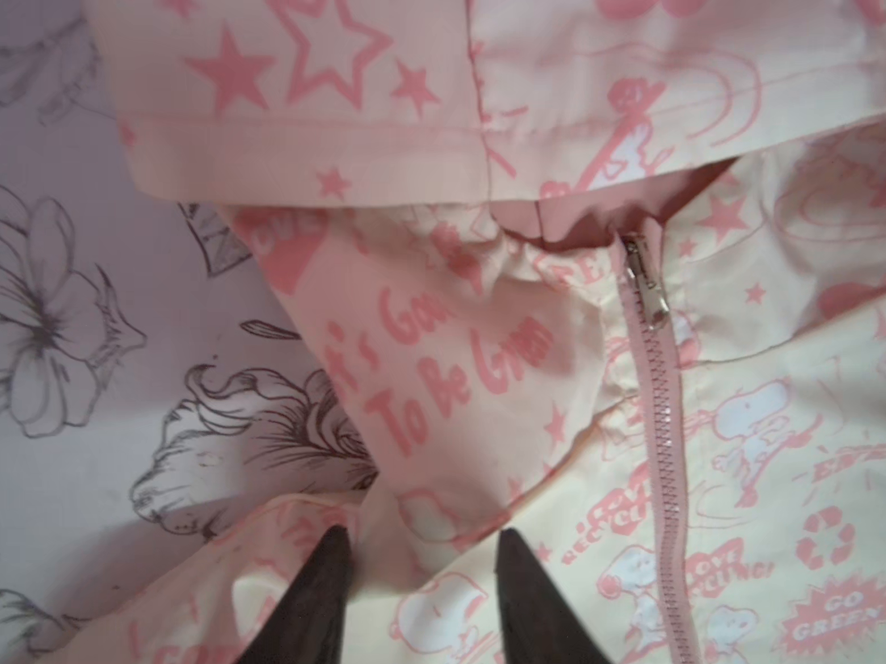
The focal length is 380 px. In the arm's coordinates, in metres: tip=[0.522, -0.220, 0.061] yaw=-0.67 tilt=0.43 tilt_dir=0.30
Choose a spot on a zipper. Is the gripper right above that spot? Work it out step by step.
Zipper: pixel (649, 310)
Going straight down, the gripper lands at: (398, 470)
Error right in the picture ≈ 0.082 m
Error up in the picture ≈ 0.053 m
Picture right, in the arm's axes = (cos(yaw), sin(yaw)) = (cos(-0.67), sin(-0.67)) = (0.784, -0.621)
Picture up, in the arm's axes = (-sin(yaw), cos(yaw)) = (0.621, 0.784)
Move = error right × picture right + error up × picture up = 0.082 × (0.784, -0.621) + 0.053 × (0.621, 0.784) = (0.097, -0.009) m
New position = tip + move = (0.522, -0.220) + (0.097, -0.009) = (0.619, -0.229) m
Distance to move = √(0.097² + (-0.009)²) = 0.097 m
Lined up (within 0.02 m)? 0.097 ≥ 0.02, so no
